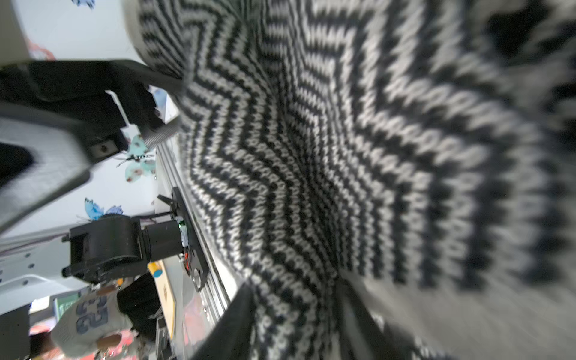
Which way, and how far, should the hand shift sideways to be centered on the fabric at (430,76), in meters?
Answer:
right by 0.036
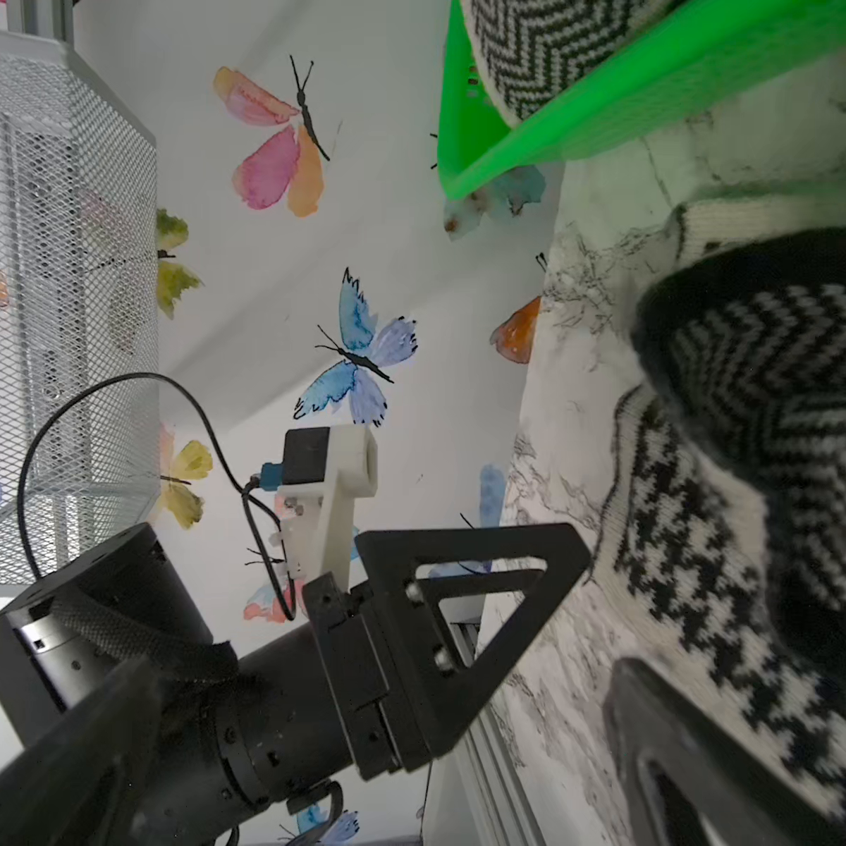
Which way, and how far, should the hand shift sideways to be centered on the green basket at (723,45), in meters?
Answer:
right by 0.095
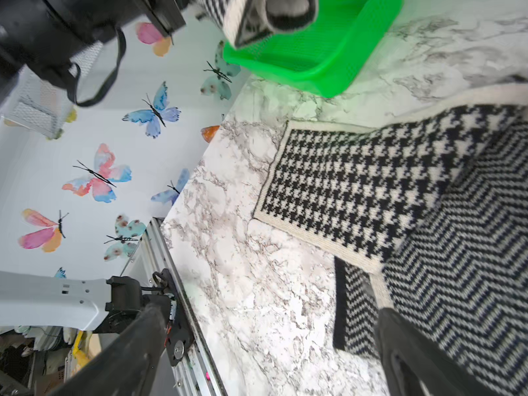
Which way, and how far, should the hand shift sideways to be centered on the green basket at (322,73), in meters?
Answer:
right by 0.085
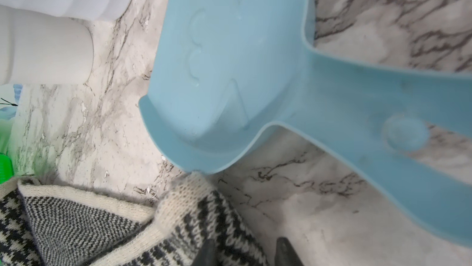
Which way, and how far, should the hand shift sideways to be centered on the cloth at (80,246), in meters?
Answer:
left by 0.206
